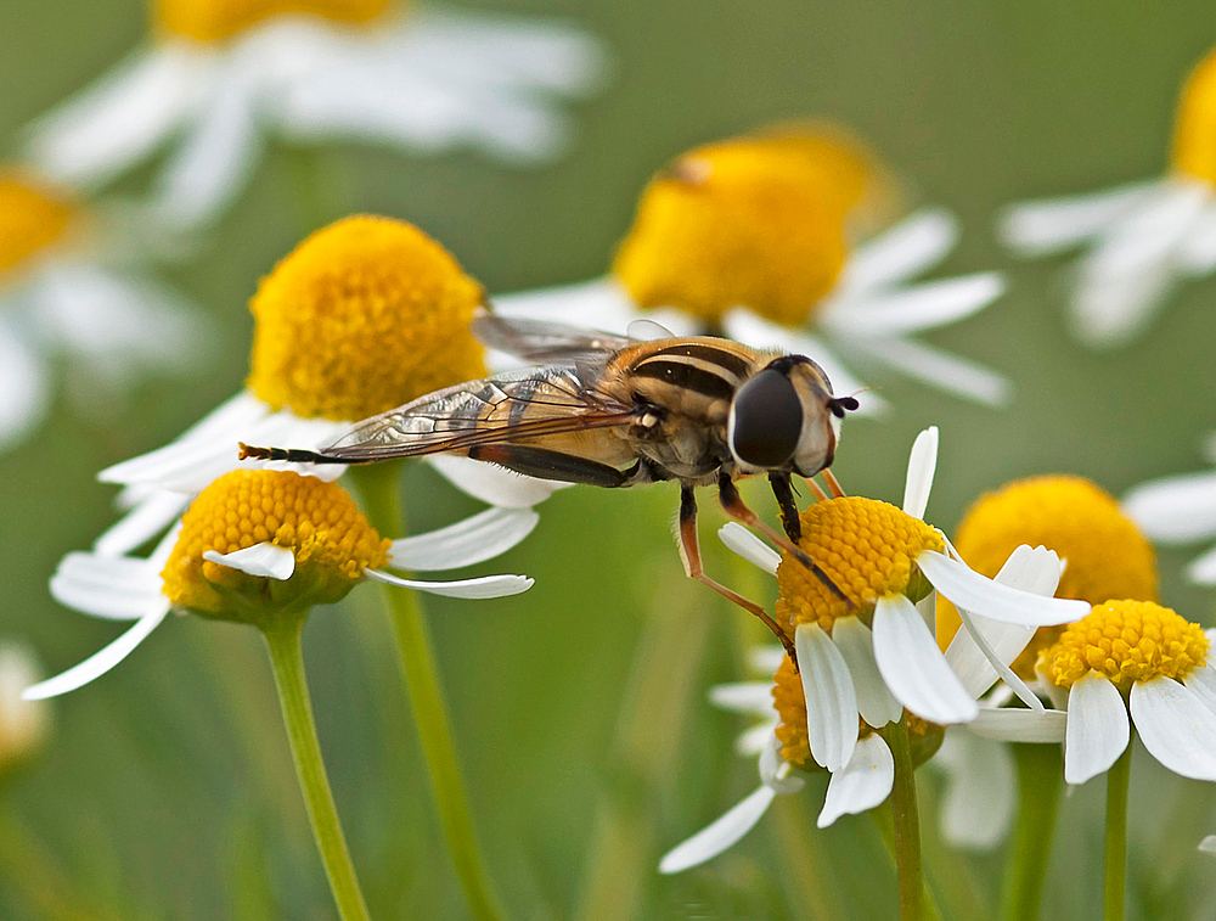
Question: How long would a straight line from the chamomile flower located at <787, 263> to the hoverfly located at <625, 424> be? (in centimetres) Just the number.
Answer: 1.4

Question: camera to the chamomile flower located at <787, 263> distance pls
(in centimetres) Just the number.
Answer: 6.2

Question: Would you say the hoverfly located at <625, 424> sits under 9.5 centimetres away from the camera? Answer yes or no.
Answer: yes

